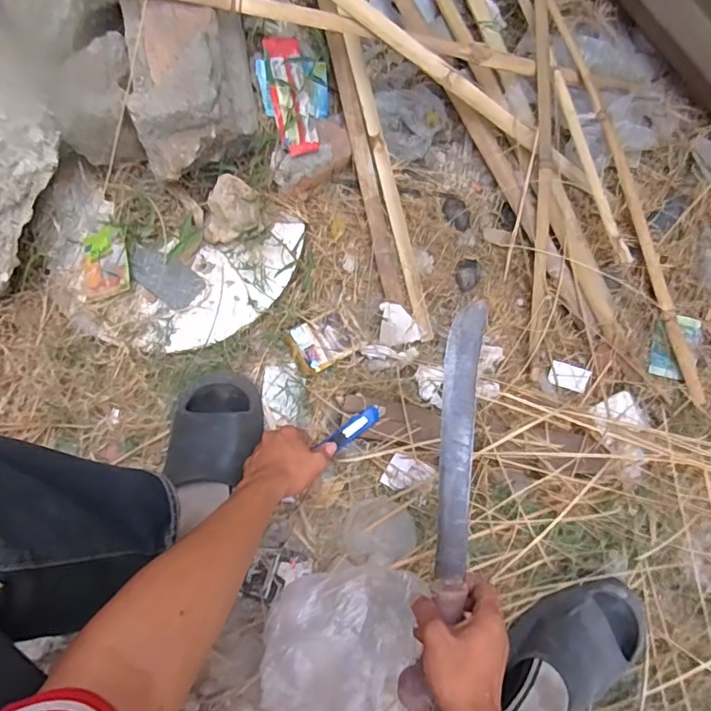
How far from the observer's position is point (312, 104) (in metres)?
0.774

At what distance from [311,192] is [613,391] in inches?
20.68

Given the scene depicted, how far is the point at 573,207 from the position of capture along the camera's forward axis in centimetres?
76.8

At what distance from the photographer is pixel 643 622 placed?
651mm

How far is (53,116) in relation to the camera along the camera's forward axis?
669 mm

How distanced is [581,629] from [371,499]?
0.285m

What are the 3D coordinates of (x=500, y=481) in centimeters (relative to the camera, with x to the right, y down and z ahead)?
(19.2, 16.6, 69.0)

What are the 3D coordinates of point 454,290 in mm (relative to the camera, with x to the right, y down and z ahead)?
(146, -96, 761)

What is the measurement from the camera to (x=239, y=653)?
2.222 ft

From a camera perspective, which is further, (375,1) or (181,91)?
(375,1)

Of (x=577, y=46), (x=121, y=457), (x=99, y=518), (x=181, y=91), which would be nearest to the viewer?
(x=99, y=518)

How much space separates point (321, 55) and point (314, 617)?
2.529ft

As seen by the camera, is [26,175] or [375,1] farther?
[375,1]

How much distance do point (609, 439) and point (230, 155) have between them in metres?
0.661

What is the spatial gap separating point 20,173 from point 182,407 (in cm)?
34.7

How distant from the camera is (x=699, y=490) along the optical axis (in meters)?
0.704

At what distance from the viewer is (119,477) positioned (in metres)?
0.483

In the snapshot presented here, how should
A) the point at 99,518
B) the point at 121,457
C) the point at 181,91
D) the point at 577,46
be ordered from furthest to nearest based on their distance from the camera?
1. the point at 577,46
2. the point at 121,457
3. the point at 181,91
4. the point at 99,518

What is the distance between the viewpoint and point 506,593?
686 mm

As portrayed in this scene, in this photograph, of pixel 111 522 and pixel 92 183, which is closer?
pixel 111 522

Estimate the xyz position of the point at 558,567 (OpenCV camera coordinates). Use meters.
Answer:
(0.261, 0.271, 0.676)

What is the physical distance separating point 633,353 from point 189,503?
2.105ft

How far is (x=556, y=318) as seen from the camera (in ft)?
2.458
